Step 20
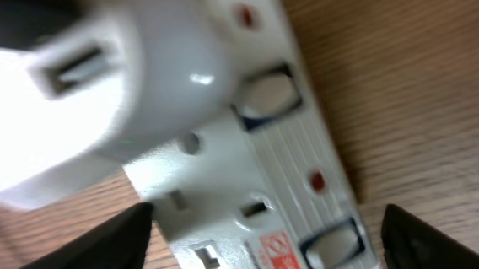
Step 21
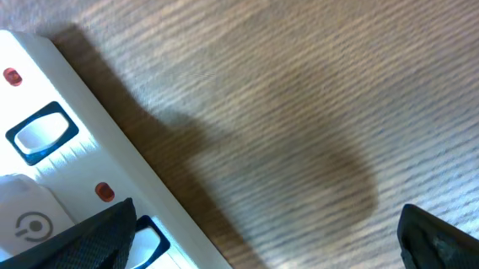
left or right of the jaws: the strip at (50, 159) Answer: To grasp the strip at (50, 159), the jaws have to slide left.
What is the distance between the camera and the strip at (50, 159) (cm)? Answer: From where the picture was taken, the strip at (50, 159) is about 10.1 cm away.
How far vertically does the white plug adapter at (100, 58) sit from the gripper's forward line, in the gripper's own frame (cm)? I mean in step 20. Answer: In the gripper frame, the vertical correction needed to align with the white plug adapter at (100, 58) is 5.9 cm up.
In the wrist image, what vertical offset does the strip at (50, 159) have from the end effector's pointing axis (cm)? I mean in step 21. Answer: Aligning the fingers with the strip at (50, 159), as seen in the wrist camera, takes a vertical move of 1.4 cm up.
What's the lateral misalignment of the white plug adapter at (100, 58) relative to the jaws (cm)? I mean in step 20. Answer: Laterally, the white plug adapter at (100, 58) lies away from the gripper tips by 3.3 cm to the left.
